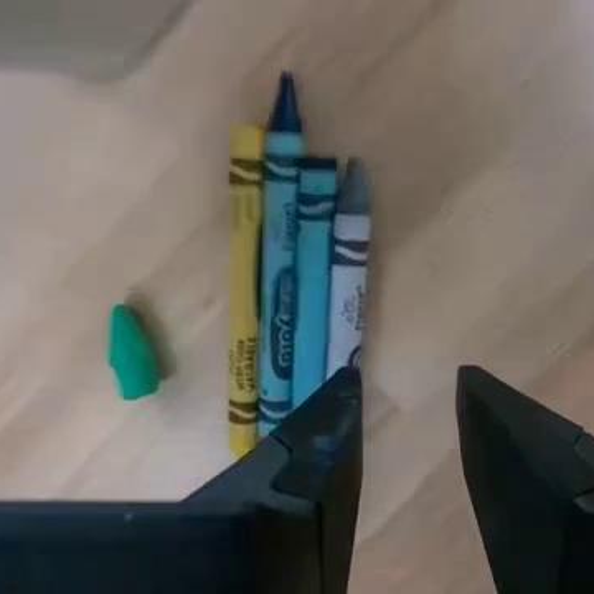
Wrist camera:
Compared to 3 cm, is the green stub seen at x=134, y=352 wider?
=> No.
